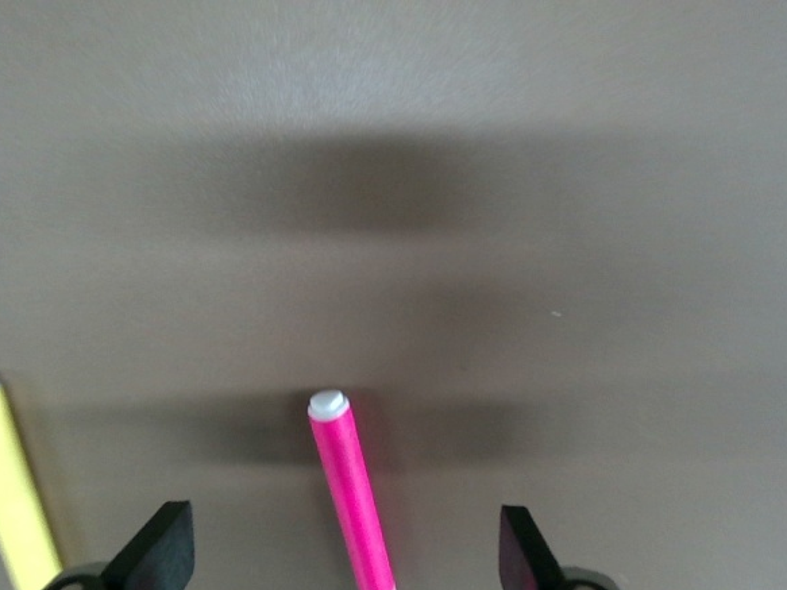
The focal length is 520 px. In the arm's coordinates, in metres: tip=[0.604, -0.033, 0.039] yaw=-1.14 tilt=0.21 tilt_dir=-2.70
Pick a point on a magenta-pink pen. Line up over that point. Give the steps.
Magenta-pink pen: at (332, 421)
Spot straight below the gripper: (355, 457)
Error right in the picture: about -0.008 m
Error up in the picture: about 0.016 m
Picture right, in the arm's axes = (cos(yaw), sin(yaw)) = (cos(-1.14), sin(-1.14)) = (0.418, -0.909)
Picture up, in the arm's axes = (-sin(yaw), cos(yaw)) = (0.909, 0.418)
Move = error right * picture right + error up * picture up = -0.008 * (0.418, -0.909) + 0.016 * (0.909, 0.418) = (0.011, 0.014) m
Target = tip + move = (0.604, -0.033) + (0.011, 0.014) = (0.615, -0.019) m
Length of the move = sqrt(0.011^2 + 0.014^2) = 0.018 m
Lined up to begin with (within 0.02 m)? 0.018 < 0.02, so yes
